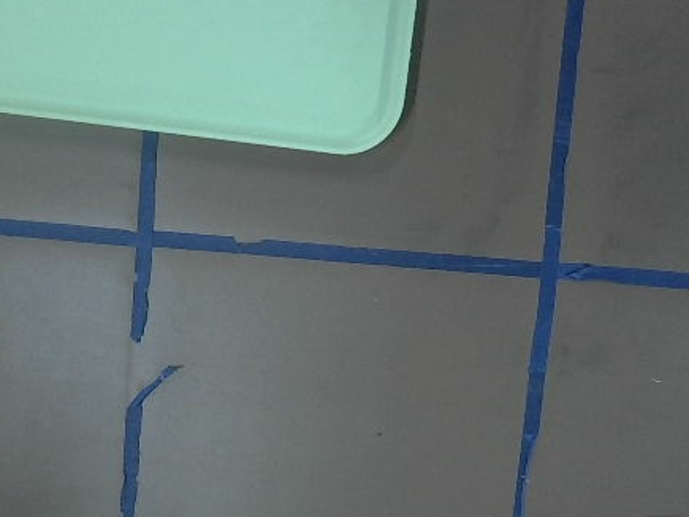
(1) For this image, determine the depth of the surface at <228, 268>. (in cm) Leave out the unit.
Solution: 44.0
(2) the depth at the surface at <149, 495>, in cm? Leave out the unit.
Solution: 44.9
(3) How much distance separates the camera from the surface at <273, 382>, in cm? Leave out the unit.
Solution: 44.2
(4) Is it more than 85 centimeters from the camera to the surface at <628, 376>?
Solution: No.
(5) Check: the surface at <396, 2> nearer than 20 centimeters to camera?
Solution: No.
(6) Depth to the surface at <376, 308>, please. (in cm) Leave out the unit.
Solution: 43.8
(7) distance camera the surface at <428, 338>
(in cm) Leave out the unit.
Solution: 43.8
